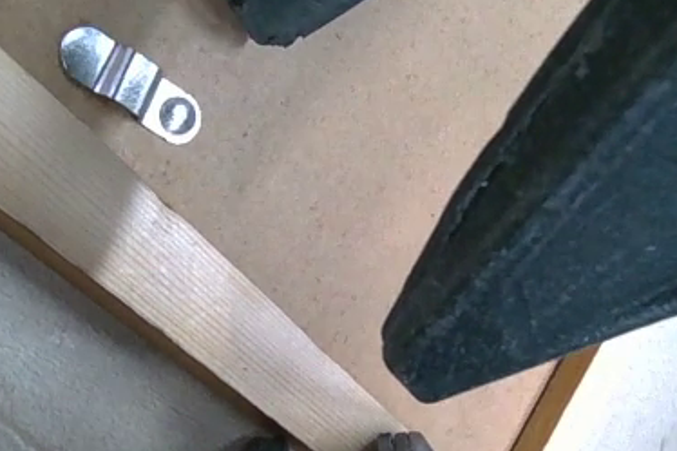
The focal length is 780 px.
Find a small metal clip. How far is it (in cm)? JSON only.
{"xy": [107, 67], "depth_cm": 10.4}
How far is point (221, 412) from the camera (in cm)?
14.3
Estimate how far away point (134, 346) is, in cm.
12.8
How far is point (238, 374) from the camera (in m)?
0.122
